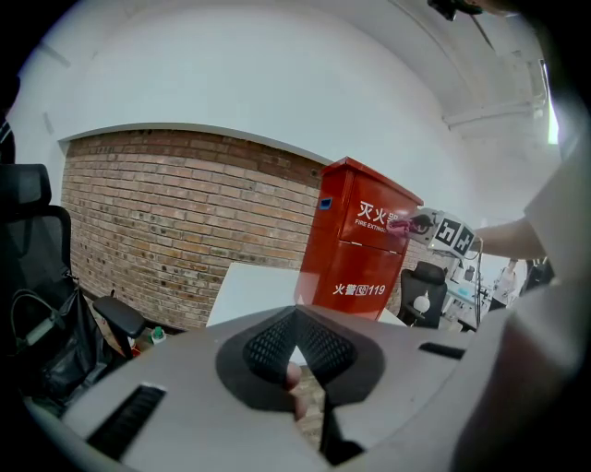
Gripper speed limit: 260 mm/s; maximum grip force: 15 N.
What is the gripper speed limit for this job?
The gripper speed limit is 260 mm/s.
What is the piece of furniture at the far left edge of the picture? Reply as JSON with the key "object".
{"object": "office chair"}
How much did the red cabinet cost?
Can't tell from the photo
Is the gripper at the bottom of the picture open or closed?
Slightly open
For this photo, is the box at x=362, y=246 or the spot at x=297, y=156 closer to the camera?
the box at x=362, y=246
